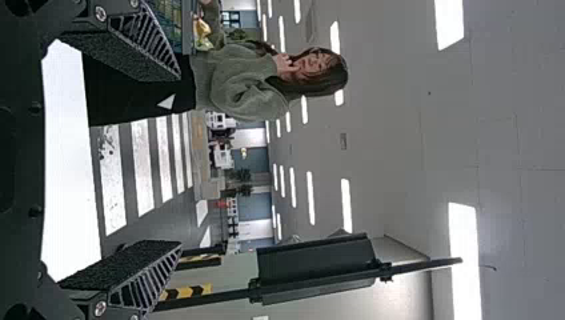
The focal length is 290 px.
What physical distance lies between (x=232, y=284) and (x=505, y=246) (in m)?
2.00

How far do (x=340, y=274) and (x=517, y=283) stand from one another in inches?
41.67

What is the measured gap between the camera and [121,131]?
9.121 ft

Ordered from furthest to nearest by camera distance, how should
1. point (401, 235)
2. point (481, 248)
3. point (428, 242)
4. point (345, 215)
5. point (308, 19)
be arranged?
point (308, 19), point (345, 215), point (401, 235), point (428, 242), point (481, 248)

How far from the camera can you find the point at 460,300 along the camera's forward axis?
7.252 feet

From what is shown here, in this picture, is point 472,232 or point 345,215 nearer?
point 472,232

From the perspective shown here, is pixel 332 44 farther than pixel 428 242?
Yes

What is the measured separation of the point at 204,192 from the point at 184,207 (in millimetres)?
1380

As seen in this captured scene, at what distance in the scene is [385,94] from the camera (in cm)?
311.0

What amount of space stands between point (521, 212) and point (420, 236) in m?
1.10

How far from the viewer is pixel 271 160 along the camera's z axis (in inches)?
390.60

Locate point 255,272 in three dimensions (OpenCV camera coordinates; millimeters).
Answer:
(-291, 1042, 2642)

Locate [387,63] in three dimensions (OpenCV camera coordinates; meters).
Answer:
(1.056, -1.008, 3.044)

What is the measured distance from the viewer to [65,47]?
64.8 cm

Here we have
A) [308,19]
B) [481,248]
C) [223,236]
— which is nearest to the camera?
[481,248]

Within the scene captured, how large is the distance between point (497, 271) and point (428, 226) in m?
0.71

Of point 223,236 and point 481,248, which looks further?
point 223,236

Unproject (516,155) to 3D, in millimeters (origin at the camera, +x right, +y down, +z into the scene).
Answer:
(1328, -20, 1661)

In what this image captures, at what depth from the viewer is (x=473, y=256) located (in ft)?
6.71

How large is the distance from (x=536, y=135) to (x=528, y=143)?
2.46 inches

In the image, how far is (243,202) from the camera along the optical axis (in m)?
9.95

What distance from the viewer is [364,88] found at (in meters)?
3.63

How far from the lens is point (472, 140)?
1974 mm
